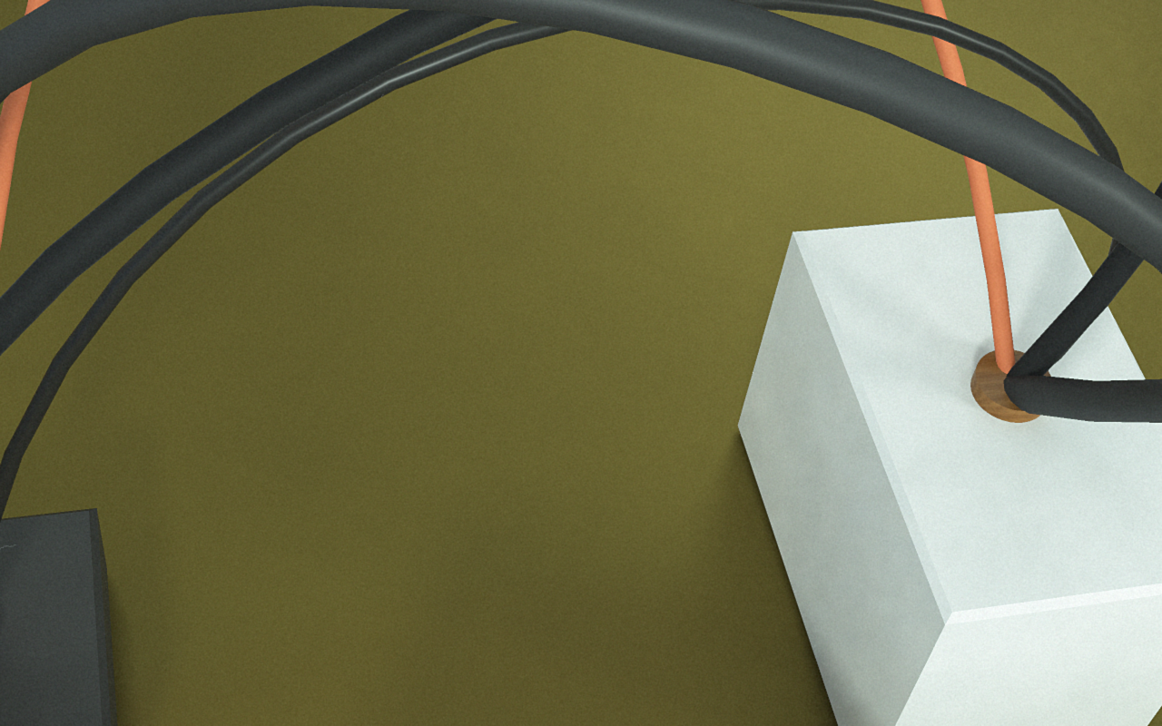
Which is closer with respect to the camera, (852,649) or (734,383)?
(852,649)

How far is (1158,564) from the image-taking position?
0.449 m

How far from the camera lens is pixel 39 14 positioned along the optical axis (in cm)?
30.9

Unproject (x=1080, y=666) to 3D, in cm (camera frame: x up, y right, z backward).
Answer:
(-7.7, 12.7, -46.7)

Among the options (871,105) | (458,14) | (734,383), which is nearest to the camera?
(871,105)

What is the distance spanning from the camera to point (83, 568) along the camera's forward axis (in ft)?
1.587

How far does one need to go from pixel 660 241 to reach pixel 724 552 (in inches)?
4.98

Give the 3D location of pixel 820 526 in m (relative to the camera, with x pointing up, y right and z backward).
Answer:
(-0.046, 0.067, -0.512)

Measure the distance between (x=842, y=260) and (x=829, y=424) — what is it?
45 mm

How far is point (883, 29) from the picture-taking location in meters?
0.713

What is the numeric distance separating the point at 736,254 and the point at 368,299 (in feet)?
0.417

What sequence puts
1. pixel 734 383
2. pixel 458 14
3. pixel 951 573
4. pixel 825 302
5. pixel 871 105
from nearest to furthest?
1. pixel 871 105
2. pixel 458 14
3. pixel 951 573
4. pixel 825 302
5. pixel 734 383

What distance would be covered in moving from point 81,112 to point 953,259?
12.26 inches

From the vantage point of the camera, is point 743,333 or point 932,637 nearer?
point 932,637

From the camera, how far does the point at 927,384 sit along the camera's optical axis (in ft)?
1.566

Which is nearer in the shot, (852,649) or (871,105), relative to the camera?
(871,105)

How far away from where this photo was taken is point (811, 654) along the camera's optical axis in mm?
530

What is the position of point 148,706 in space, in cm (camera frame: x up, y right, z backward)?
(-9.3, -11.7, -49.7)

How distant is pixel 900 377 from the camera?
0.478 metres

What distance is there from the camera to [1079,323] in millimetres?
457

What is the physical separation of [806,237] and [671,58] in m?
0.201

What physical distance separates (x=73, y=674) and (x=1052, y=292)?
278 millimetres

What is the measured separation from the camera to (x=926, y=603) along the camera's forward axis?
44.3cm
